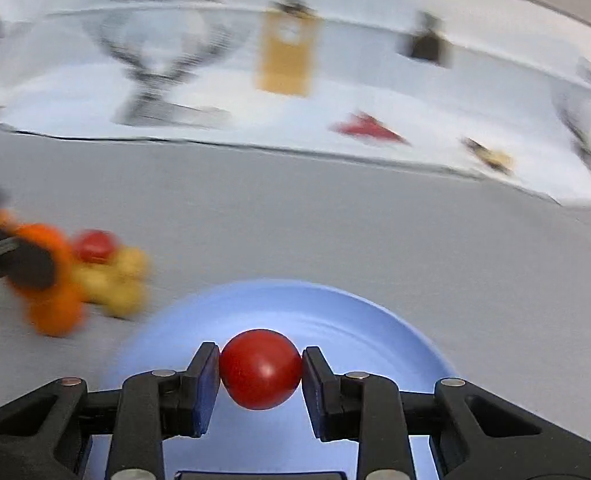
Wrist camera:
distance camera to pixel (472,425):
72 mm
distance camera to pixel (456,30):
463 mm
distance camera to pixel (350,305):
265 mm
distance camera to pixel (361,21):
466 mm
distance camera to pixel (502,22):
450 mm
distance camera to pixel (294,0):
455 mm
